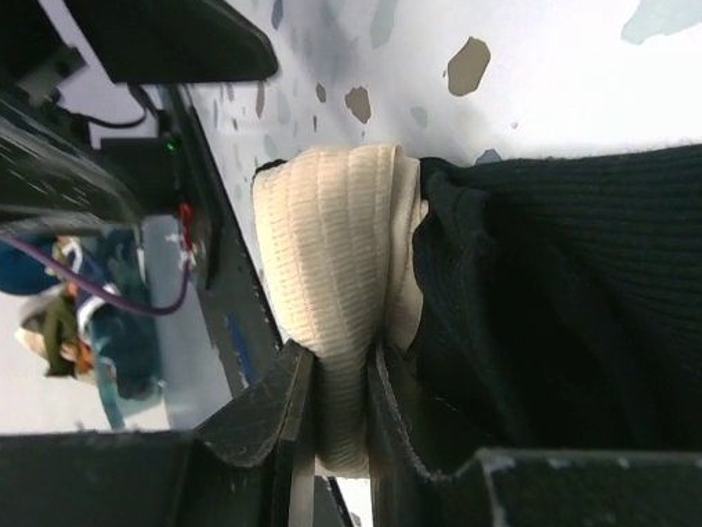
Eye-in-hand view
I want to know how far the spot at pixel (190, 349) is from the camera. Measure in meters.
0.535 meters
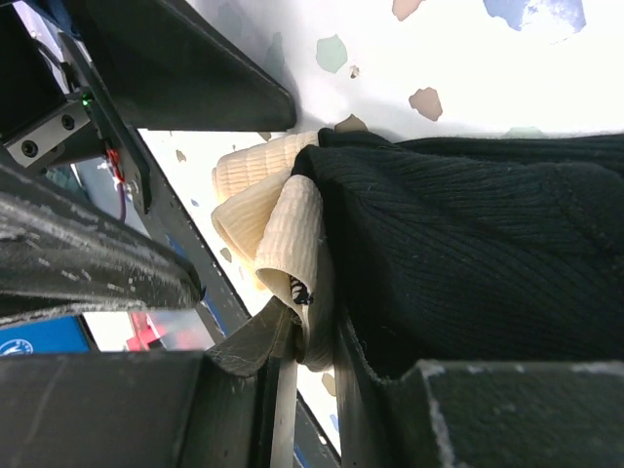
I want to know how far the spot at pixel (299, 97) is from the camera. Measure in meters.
0.134 meters
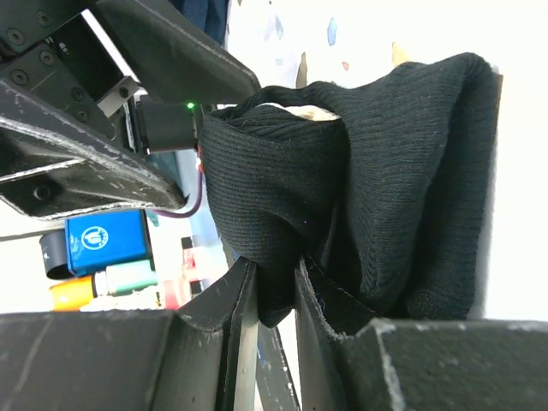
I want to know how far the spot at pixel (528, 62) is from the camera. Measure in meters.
0.064 meters
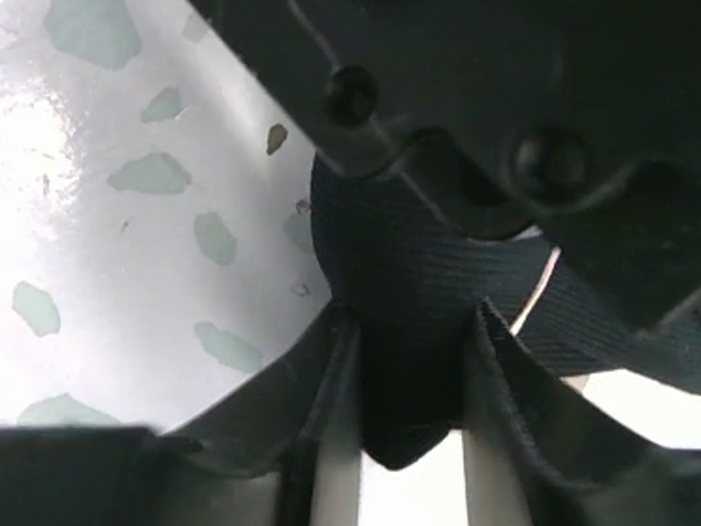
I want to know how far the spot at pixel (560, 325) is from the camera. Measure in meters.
0.160 meters
